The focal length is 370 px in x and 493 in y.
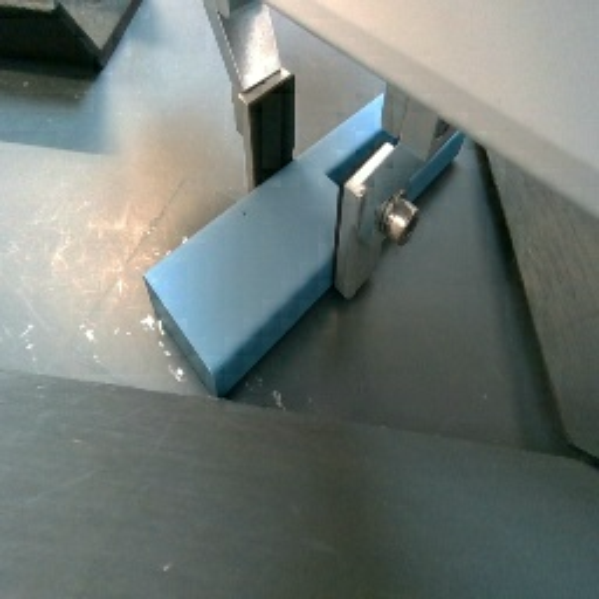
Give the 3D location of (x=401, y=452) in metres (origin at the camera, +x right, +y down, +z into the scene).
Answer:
(0.029, 0.031, 0.097)

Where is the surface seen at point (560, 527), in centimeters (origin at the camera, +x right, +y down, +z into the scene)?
(5.7, 3.6, 7.7)

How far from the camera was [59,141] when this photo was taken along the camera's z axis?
173mm

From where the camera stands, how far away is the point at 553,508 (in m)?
0.08

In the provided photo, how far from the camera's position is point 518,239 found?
0.482 ft

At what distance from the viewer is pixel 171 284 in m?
0.12

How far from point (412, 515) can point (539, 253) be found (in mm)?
104

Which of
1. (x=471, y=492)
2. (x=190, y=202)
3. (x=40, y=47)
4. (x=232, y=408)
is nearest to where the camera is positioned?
(x=471, y=492)

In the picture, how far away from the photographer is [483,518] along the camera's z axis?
0.08 metres

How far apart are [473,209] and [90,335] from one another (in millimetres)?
166

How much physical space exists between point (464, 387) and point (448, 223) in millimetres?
62

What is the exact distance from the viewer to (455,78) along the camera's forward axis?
0.07m

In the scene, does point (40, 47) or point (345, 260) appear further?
point (40, 47)

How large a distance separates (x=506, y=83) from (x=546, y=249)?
96 millimetres

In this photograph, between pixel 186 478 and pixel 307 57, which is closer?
pixel 186 478

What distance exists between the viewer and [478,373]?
0.13 m

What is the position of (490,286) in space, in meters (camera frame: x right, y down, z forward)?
(0.081, -0.004, 0.148)

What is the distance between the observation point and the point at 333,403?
0.400ft

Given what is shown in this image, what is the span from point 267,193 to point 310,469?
0.291 ft

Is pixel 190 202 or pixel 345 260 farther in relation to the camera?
pixel 190 202

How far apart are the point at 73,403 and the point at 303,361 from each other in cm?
7.0

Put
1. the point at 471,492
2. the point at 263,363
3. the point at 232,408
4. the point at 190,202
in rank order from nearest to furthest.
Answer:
the point at 471,492 < the point at 232,408 < the point at 263,363 < the point at 190,202

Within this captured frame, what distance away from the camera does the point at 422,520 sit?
74 millimetres
